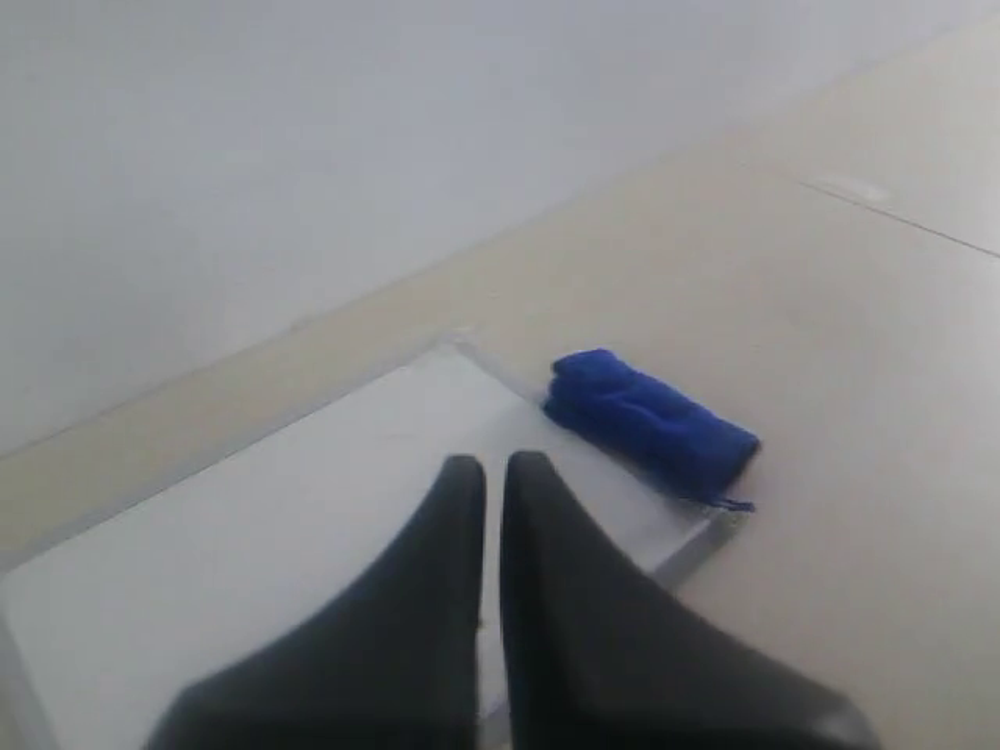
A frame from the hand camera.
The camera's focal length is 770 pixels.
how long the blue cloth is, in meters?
0.157

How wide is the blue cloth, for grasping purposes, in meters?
0.064

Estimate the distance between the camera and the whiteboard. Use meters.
0.537

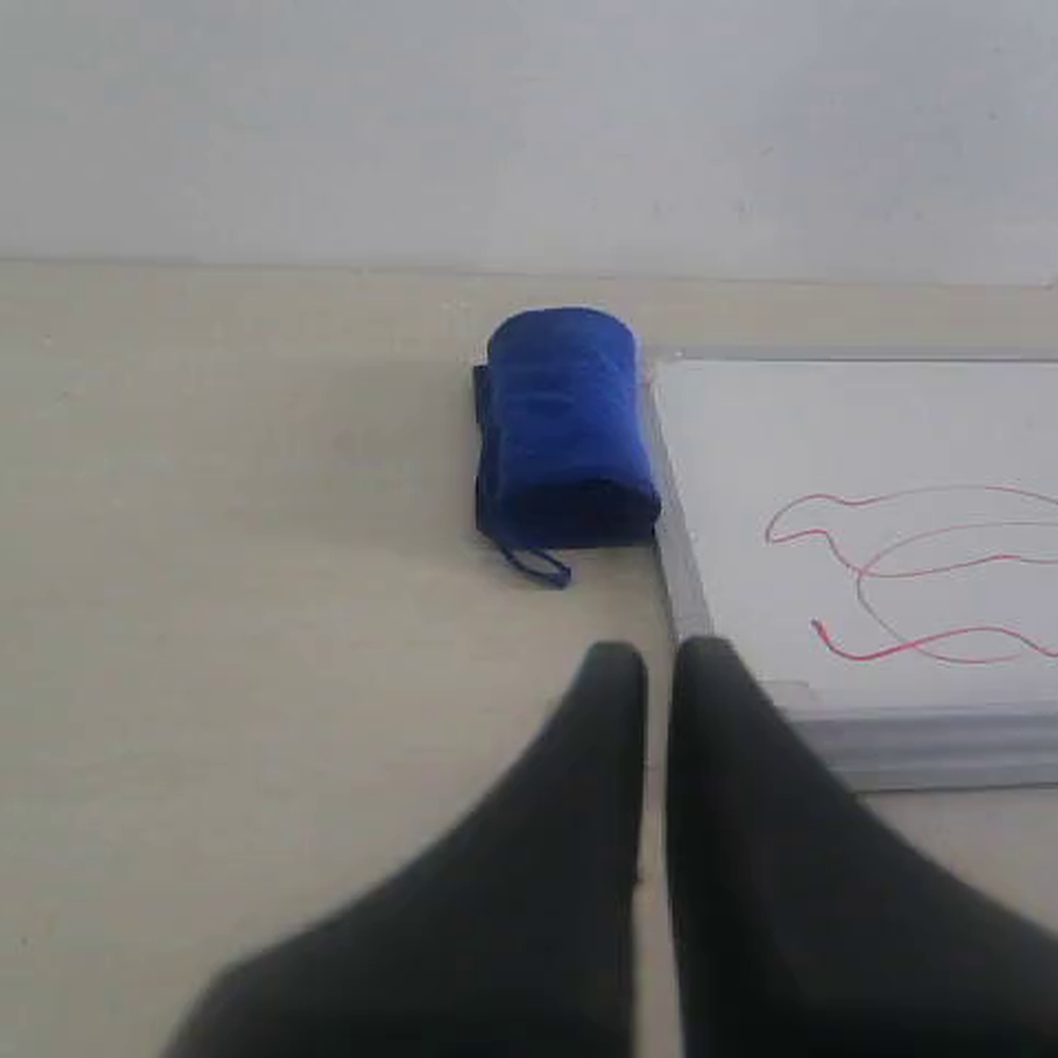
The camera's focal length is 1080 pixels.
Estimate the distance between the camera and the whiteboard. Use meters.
0.539

